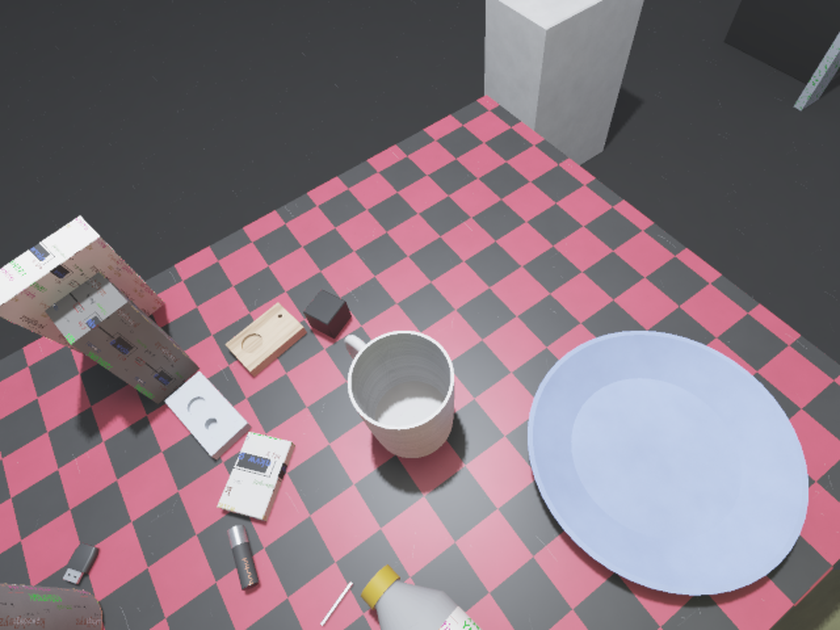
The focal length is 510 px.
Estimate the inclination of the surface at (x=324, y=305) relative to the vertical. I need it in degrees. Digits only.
90

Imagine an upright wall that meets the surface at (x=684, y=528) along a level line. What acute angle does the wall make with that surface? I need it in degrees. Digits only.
90

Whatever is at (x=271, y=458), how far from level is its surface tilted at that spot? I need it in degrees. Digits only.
0

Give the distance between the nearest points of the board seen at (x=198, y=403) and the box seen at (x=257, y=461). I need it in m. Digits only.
0.008

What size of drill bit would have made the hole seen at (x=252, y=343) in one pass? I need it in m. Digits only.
0.023

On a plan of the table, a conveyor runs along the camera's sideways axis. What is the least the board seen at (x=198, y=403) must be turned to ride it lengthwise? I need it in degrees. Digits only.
43

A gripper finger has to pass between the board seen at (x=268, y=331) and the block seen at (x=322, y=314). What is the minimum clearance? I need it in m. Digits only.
0.007

